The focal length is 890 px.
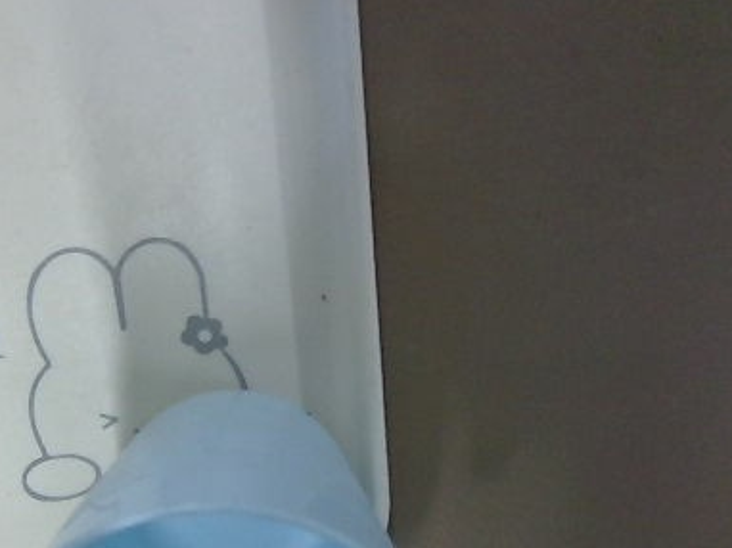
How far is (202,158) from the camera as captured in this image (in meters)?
0.198

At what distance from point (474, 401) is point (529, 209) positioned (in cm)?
4.8

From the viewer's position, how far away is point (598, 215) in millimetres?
212

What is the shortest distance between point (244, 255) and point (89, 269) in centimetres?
3.6

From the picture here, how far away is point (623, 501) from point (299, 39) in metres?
0.139

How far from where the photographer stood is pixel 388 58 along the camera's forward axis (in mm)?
200

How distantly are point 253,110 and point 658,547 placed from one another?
0.151 meters

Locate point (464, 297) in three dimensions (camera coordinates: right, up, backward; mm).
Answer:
(23, -6, -213)

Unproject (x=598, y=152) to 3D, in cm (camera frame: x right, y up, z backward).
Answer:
(5.2, 2.7, -20.9)

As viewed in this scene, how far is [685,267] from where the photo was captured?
0.217m

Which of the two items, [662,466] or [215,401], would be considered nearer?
[215,401]

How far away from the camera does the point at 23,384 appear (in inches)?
8.08

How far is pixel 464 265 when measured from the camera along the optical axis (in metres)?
0.212

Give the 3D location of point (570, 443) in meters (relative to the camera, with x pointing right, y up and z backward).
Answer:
(0.051, -0.042, -0.224)

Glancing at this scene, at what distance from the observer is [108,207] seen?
0.199m

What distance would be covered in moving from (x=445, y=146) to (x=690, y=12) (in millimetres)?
60

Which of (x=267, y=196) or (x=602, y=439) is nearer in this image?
(x=267, y=196)

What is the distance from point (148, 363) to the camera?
8.16 inches

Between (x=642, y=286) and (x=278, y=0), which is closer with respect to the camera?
(x=278, y=0)

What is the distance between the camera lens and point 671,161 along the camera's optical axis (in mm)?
211

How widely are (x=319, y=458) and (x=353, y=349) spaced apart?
0.040 metres
